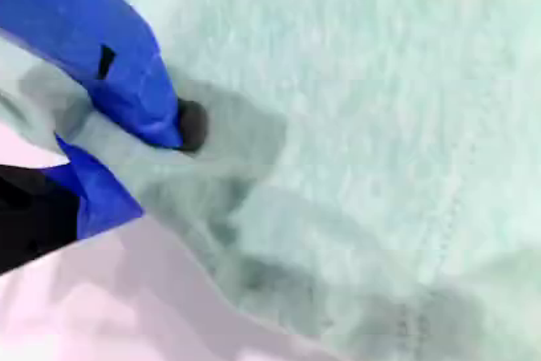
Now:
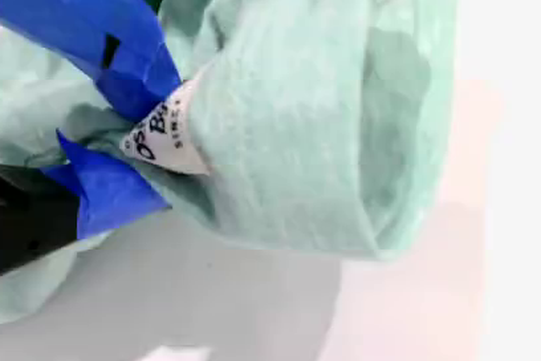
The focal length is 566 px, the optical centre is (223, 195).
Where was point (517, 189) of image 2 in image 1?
out of view
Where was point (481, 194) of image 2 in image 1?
out of view
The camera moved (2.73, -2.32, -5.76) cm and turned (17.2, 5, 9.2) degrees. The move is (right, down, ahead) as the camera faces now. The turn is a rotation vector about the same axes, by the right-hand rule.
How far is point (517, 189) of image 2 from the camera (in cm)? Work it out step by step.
In image 1: out of view, so can't triangulate
Depth ≈ 14.1 cm
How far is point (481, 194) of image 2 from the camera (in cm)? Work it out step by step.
In image 1: out of view, so can't triangulate
Depth ≈ 14.5 cm
